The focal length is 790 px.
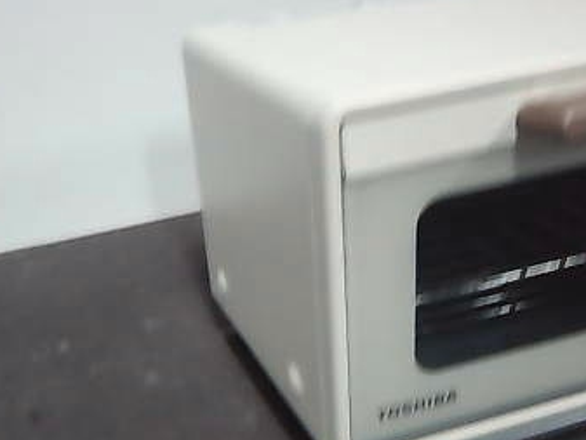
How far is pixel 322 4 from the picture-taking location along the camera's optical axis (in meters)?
0.728

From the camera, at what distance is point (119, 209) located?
2.393 feet

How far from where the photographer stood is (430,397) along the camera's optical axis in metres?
0.373

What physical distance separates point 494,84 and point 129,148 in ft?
1.481

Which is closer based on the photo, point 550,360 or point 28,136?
point 550,360

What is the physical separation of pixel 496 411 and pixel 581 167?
124 millimetres

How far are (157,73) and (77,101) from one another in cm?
7.4

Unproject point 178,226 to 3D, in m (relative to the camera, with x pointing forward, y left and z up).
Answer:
(0.738, 0.108, -0.006)

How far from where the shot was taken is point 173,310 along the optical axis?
0.588 metres

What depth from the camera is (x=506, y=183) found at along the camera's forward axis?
1.119 ft

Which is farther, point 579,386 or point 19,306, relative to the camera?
point 19,306

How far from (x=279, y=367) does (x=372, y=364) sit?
8.2 centimetres

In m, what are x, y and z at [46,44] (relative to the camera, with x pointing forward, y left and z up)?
(0.653, 0.204, 0.145)

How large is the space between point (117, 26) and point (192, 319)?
0.263 m

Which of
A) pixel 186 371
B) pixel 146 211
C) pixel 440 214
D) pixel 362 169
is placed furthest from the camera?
pixel 146 211

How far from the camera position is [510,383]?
1.276 ft

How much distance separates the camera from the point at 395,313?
345mm

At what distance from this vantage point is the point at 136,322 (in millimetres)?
574

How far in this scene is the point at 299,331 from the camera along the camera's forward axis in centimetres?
37.2

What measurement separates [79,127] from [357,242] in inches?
17.02

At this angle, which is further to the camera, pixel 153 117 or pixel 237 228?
pixel 153 117

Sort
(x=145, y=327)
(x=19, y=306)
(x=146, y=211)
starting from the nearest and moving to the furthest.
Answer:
(x=145, y=327) → (x=19, y=306) → (x=146, y=211)

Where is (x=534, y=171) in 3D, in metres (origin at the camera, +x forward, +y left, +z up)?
(0.344, -0.099, 0.019)
